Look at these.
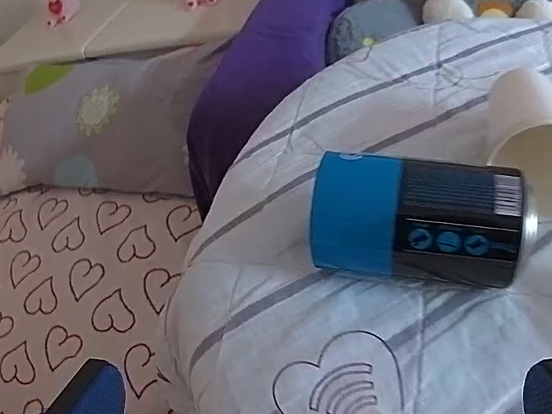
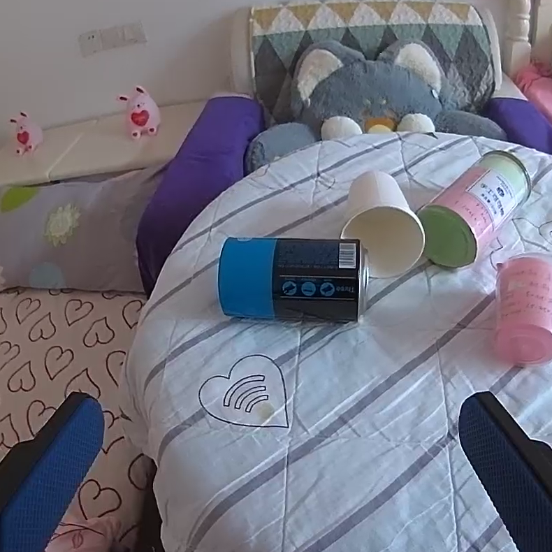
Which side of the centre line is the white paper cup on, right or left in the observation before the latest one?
right
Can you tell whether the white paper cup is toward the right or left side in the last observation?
right
